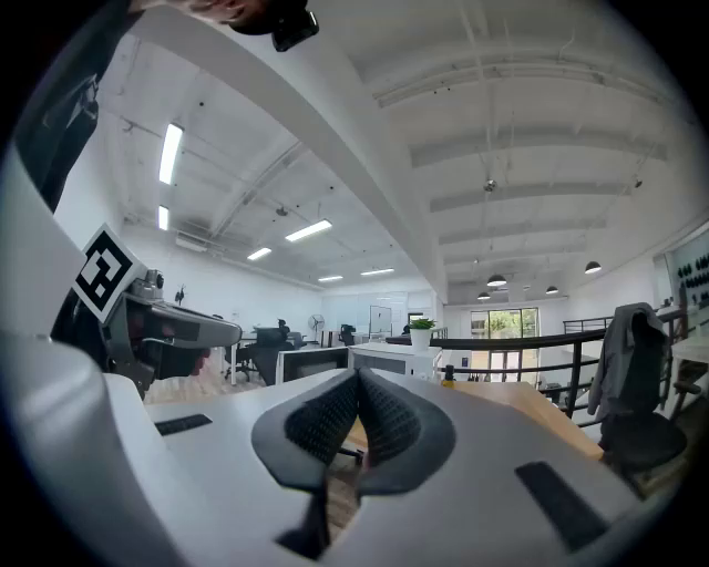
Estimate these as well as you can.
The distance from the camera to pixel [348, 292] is 743.6 cm.
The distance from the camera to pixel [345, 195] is 352.0 cm.
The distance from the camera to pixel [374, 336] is 609.3 cm.
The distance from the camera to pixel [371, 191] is 131.6 cm.
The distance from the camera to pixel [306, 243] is 573.3 cm.
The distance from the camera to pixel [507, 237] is 407.5 cm.
